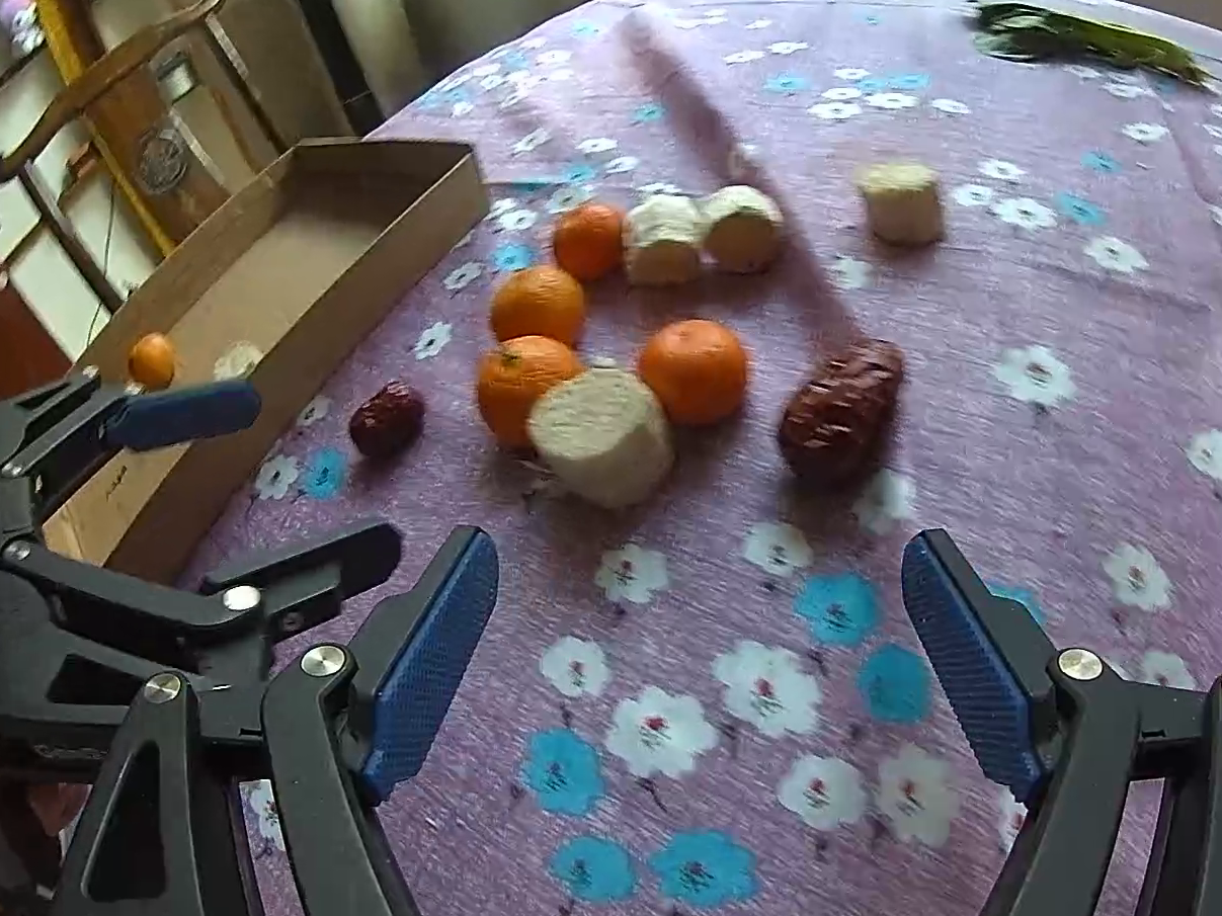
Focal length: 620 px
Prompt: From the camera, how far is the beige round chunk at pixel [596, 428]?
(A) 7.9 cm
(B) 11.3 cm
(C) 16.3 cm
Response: (C) 16.3 cm

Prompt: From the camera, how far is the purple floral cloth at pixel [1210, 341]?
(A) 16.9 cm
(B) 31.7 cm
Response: (A) 16.9 cm

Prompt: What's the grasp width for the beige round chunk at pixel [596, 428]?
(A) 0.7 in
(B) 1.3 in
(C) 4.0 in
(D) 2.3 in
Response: (B) 1.3 in

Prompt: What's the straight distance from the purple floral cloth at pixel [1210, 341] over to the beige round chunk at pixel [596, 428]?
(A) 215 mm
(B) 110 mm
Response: (A) 215 mm

